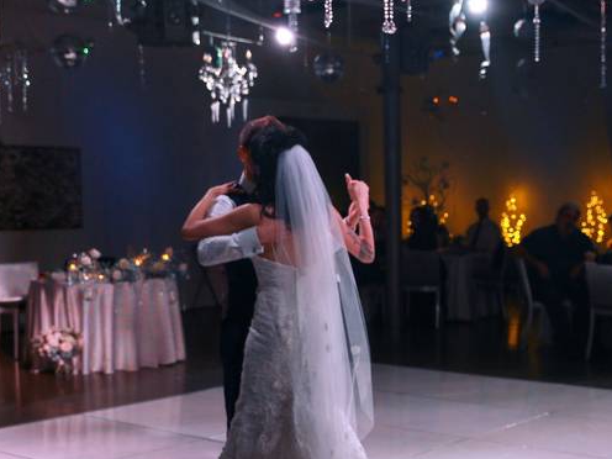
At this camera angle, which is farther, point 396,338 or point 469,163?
point 469,163

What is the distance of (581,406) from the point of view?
6871 mm

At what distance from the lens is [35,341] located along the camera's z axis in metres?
8.79

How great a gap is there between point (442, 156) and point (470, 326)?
5.55 m

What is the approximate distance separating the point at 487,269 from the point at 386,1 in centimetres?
756

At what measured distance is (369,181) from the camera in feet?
52.0

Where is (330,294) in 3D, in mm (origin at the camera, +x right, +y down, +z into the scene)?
(94, 249, 3897)

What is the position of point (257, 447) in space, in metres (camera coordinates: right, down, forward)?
(-0.18, 0.81, 3.79)

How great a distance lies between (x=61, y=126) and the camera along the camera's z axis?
12.1 m

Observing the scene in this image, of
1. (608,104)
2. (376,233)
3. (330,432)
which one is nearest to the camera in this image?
(330,432)

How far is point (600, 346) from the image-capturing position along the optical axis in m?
9.46

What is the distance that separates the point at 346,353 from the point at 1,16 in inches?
342

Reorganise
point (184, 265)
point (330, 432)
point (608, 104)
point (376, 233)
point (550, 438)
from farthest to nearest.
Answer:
point (608, 104) > point (376, 233) > point (184, 265) > point (550, 438) > point (330, 432)

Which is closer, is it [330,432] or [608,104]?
[330,432]

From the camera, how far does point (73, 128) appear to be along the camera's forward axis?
1217cm

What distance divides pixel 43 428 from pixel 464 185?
10633 mm

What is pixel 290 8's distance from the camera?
5034mm

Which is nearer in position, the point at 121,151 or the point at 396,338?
the point at 396,338

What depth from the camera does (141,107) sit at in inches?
505

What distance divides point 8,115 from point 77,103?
864 mm

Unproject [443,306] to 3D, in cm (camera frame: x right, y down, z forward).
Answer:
(163, 92, 1192)

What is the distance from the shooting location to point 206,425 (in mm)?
6669

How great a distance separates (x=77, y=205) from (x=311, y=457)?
8.98 metres
